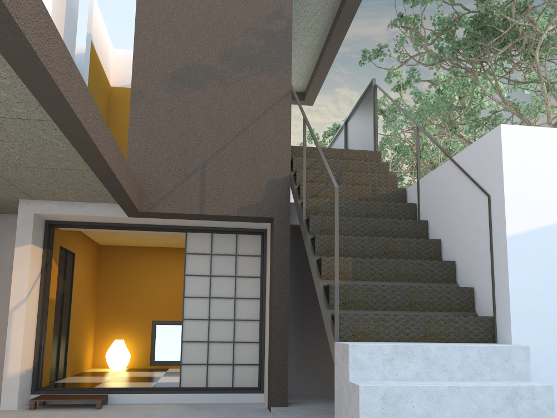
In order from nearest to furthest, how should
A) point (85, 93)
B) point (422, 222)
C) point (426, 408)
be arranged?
point (426, 408), point (85, 93), point (422, 222)

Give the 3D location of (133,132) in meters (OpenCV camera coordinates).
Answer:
(-1.54, -0.81, 5.33)

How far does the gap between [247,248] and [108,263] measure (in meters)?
3.46

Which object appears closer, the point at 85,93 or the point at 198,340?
the point at 85,93

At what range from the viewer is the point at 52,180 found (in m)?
4.60

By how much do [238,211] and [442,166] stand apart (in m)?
2.13

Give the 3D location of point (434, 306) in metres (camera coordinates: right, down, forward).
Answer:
(1.15, 0.72, 3.56)

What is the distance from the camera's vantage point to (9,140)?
3614mm

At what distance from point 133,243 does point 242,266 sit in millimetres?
2998

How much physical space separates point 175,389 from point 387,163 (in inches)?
139

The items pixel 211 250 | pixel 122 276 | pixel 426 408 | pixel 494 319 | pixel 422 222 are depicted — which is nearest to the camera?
pixel 426 408

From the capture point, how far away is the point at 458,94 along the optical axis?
9.41 meters

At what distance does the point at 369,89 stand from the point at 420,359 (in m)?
4.52

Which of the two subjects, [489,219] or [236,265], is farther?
[236,265]

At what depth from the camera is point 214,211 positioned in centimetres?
524

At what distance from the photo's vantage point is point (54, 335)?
6.04m

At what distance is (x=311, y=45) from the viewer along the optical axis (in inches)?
314

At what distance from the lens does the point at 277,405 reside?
4873 millimetres

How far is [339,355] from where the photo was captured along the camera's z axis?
302cm

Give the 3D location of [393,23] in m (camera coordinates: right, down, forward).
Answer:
(1.37, -2.20, 6.07)

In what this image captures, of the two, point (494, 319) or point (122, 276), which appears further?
point (122, 276)

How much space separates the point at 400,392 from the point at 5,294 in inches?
200

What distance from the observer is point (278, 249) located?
17.2 feet
